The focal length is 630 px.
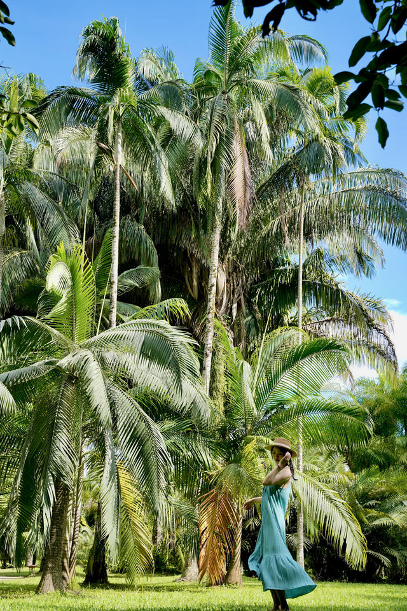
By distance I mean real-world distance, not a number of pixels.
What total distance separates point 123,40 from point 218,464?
31.4ft

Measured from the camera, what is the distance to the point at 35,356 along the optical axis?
11.3m

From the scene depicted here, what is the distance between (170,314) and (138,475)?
33.9 feet

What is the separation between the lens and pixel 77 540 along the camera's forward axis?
13.5 m

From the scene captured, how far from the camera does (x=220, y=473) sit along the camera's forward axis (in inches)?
474

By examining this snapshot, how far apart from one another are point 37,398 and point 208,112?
8195mm

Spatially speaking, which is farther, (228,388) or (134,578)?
(228,388)

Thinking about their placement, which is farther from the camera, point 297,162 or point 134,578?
point 297,162

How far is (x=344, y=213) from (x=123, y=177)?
23.1 ft

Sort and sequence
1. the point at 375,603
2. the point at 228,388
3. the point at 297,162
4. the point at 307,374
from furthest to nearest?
the point at 297,162, the point at 228,388, the point at 307,374, the point at 375,603

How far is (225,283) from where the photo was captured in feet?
61.8

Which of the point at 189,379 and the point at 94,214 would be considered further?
the point at 94,214

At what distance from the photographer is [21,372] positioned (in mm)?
9773

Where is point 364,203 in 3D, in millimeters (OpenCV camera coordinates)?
(4744, -3003, 18562)

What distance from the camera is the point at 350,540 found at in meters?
12.0

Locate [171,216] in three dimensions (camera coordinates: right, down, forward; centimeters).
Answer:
(-100, -277, 1970)

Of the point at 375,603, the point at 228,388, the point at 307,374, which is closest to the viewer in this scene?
the point at 375,603

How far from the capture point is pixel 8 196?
1330cm

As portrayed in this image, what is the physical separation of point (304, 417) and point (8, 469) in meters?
5.82

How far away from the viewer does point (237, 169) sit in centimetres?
1514

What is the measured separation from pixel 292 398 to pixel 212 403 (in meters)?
1.69

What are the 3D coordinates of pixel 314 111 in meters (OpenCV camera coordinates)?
(2.66, -4.64, 15.12)

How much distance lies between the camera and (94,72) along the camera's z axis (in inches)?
574
